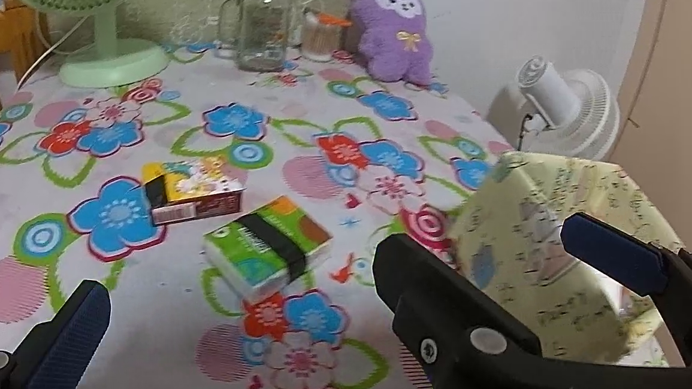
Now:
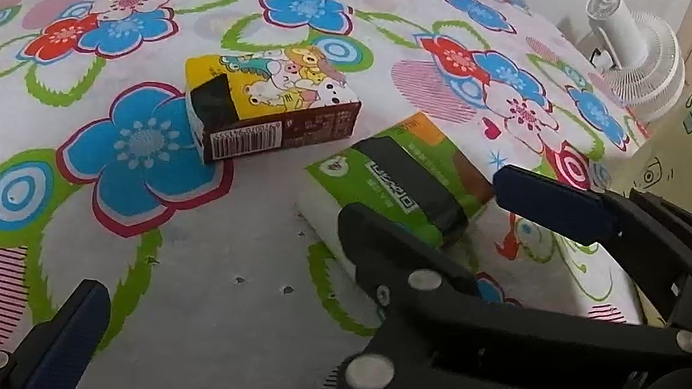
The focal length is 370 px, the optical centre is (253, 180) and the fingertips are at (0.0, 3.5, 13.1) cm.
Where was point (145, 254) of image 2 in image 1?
[115, 271]
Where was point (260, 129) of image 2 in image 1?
[181, 207]
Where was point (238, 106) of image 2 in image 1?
[168, 193]
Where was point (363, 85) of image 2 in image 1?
[258, 177]
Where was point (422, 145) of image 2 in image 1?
[278, 215]
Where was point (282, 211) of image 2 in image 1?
[192, 251]
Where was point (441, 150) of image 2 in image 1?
[291, 217]
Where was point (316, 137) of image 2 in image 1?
[216, 212]
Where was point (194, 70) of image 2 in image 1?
[147, 172]
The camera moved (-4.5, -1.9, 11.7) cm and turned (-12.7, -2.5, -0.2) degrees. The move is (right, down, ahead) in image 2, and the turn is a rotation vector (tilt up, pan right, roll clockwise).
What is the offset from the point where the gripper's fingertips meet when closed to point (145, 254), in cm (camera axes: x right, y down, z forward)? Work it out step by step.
Same point in image 1: (115, 271)
Lens distortion: too large to triangulate
Depth: about 13.2 cm
Right of the camera: about -4.1 cm
Down from the camera: about 2.8 cm
From the fingertips = (right, down, depth) - fingertips = (-4.1, 2.8, 13.2) - (0.0, 3.5, 13.1) = (-4.1, -0.7, 0.1) cm
Between the fingers? maybe
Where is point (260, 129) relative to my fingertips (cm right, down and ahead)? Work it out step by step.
Same point in image 1: (181, 207)
Lens distortion: small
With the camera's turn undone = (181, 207) rotated by (12.7, 2.5, 0.2) degrees = (197, 124)
Disparity in x = 197 - 260 = -63 px
Pixels from centre = 197 - 253 = -56 px
Depth = (focal length * move right - pixels from centre * move ahead) / disparity = (370 * (-4.5) - (-56) * 11.7) / (-63) = (-1665 - (-655.2)) / (-63) = -1009.8 / (-63) = 16.0 cm
Right of the camera = (x - centre x) * depth / focal length = (260 - 253) * 16.0 / 370 = 0.3 cm
Down from the camera = (y - centre y) * depth / focal length = (129 - 180) * 16.0 / 370 = -2.2 cm
From the fingertips = (right, down, depth) - fingertips = (0.3, -2.2, 16.0) - (0.0, 3.5, 13.1) = (0.3, -5.7, 2.9) cm
Between the fingers? no
